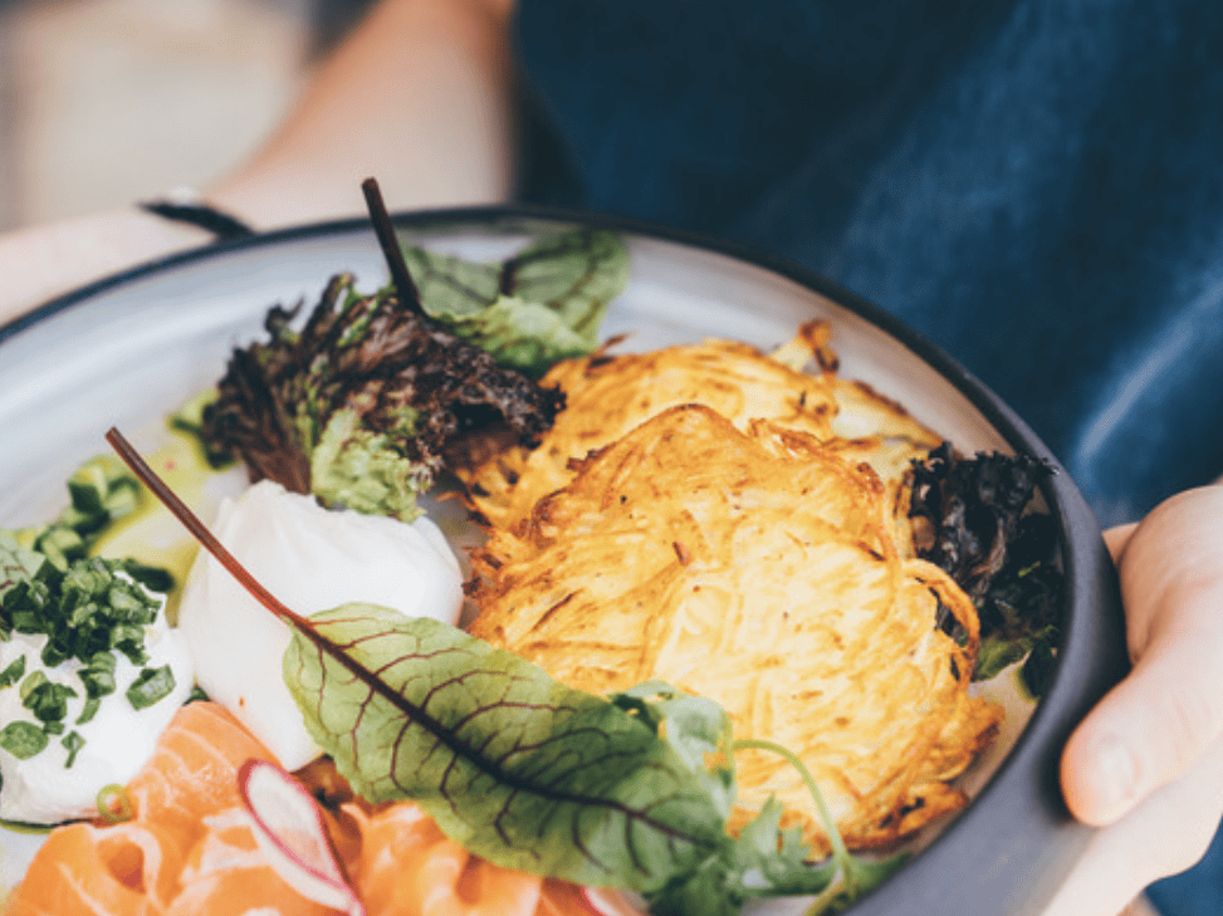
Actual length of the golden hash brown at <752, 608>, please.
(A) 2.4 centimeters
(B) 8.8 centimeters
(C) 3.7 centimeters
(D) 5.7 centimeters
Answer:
B
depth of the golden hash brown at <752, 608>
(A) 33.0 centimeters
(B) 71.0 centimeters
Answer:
A
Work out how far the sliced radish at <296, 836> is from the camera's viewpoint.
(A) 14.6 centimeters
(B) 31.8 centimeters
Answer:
B
